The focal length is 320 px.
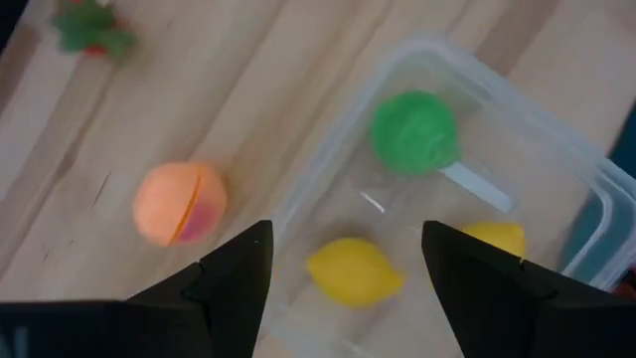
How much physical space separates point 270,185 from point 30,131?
6.42 inches

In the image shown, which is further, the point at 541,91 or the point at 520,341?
the point at 541,91

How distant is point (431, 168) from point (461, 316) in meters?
0.111

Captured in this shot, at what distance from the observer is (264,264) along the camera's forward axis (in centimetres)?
9.3

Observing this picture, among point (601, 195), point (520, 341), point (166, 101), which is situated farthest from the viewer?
point (601, 195)

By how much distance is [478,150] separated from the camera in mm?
223

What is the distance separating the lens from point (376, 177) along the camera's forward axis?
22.5cm

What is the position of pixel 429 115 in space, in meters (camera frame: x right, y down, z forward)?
(0.059, -0.035, 0.172)

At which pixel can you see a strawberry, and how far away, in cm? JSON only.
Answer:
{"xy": [94, 29], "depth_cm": 18.1}

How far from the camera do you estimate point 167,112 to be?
0.213 m

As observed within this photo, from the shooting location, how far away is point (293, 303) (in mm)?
240

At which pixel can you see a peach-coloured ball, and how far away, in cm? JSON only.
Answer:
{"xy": [179, 202], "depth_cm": 18.4}

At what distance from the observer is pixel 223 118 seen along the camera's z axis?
8.45 inches

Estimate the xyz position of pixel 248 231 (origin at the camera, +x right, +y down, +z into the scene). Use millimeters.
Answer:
(-22, 15, 97)

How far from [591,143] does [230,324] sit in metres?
0.269

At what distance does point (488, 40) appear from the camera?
211 mm

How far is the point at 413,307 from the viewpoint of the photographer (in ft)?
0.798

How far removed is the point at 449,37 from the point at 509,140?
8.2cm
